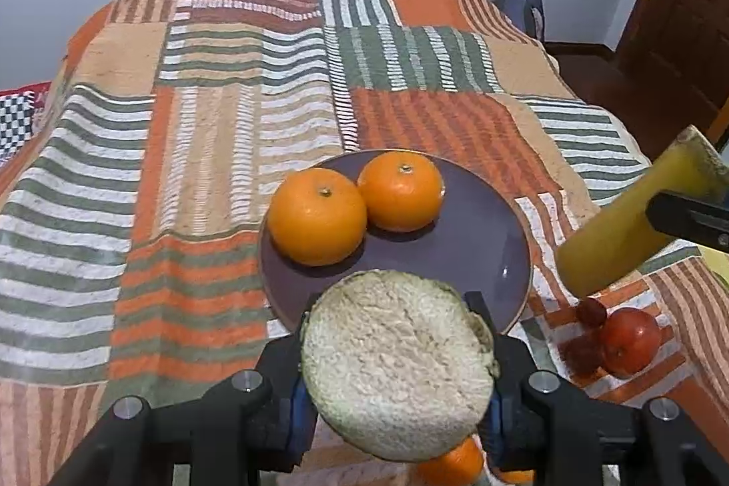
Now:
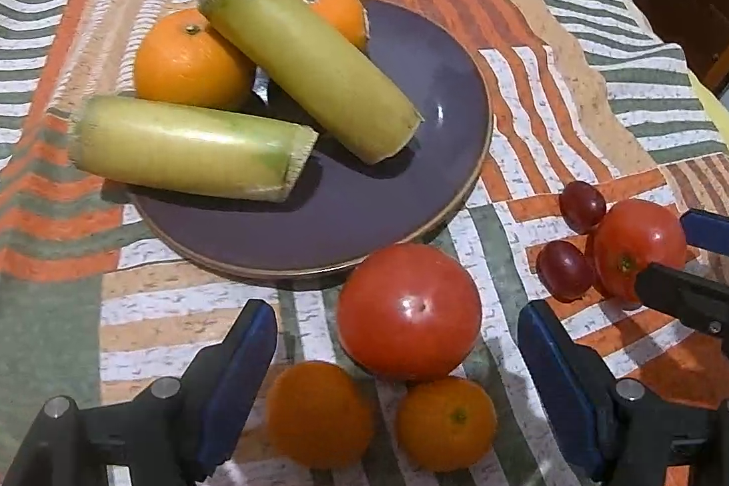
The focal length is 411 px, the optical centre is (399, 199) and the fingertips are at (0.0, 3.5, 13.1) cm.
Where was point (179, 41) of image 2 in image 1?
[315, 202]
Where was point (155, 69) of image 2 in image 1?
[299, 225]
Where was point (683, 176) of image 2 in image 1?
[662, 281]
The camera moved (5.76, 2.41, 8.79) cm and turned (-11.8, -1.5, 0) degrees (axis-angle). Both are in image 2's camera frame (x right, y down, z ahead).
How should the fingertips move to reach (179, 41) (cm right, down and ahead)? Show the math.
In image 1: (315, 202)
Lens distortion: too large to triangulate
Depth by eye ≈ 16.2 cm
Right of the camera ≈ -10.3 cm
Down from the camera ≈ -7.4 cm
Offset = (right, down, depth) - fingertips = (-10.3, -7.4, 16.2) - (0.0, 3.5, 13.1) = (-10.3, -10.9, 3.1) cm
Is that point where the fingertips would close? no
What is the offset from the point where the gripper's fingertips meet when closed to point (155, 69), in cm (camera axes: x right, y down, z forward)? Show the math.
In image 1: (299, 225)
Lens distortion: too large to triangulate
Depth by eye ≈ 15.9 cm
Right of the camera ≈ -11.3 cm
Down from the camera ≈ -6.0 cm
Offset = (right, down, depth) - fingertips = (-11.3, -6.0, 15.9) - (0.0, 3.5, 13.1) = (-11.3, -9.5, 2.8) cm
Is that point where the fingertips would close? no
